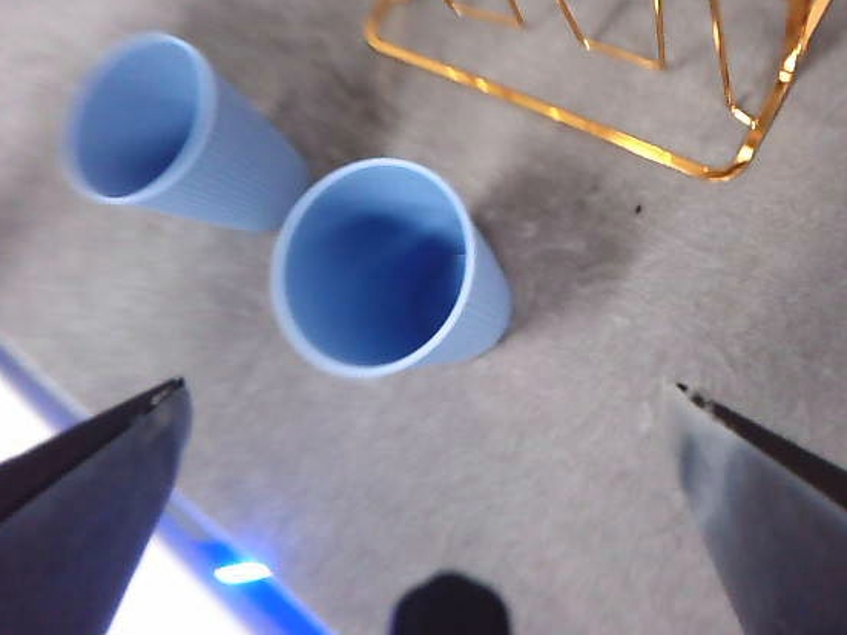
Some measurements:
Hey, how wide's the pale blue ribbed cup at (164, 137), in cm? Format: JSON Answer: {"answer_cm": 7.3}
